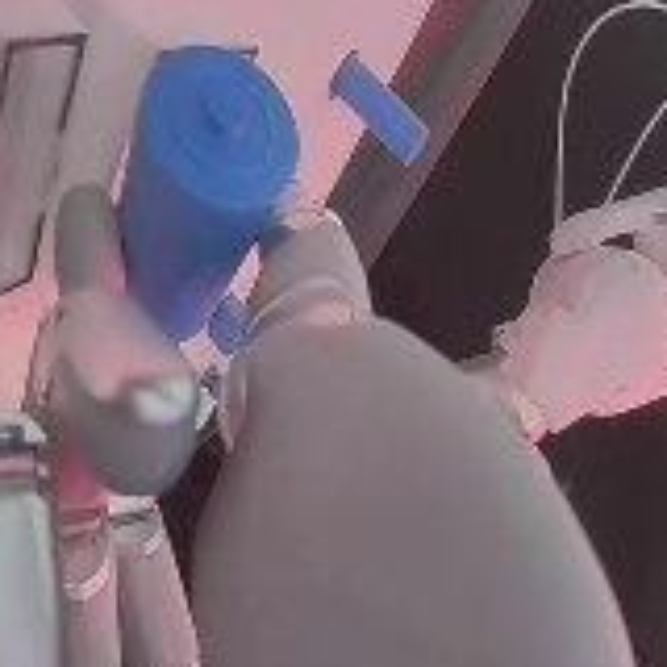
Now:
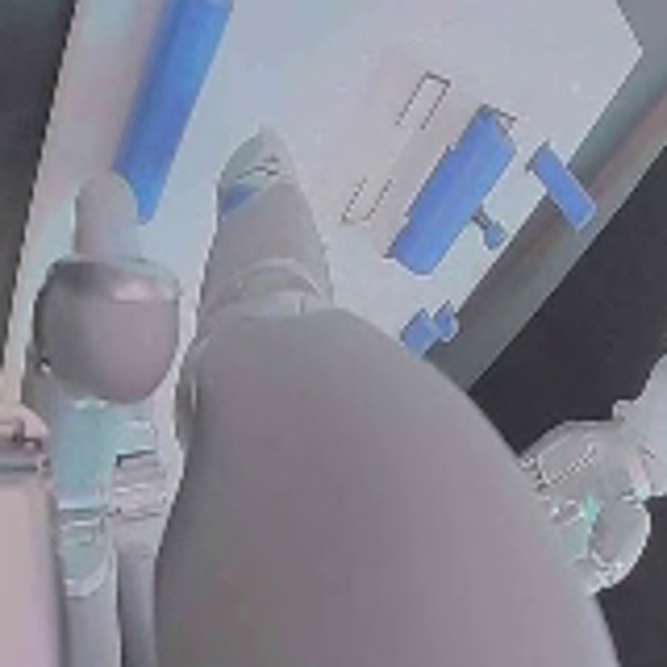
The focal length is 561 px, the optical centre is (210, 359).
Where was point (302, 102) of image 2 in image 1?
out of view
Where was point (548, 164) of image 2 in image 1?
[365, 88]
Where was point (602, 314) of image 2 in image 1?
[472, 212]
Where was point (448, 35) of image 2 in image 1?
out of view
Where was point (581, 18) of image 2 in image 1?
out of view
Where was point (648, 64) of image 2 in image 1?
out of view
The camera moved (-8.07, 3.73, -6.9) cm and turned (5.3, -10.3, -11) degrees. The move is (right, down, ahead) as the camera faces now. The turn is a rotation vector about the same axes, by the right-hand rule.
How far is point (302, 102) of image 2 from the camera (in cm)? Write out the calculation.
Match in image 1: out of view, so can't triangulate
Estimated depth ≈ 16.5 cm
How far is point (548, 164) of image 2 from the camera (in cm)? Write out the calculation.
Match in image 1: (365, 88)
Lens distortion: too large to triangulate
Estimated depth ≈ 27.7 cm
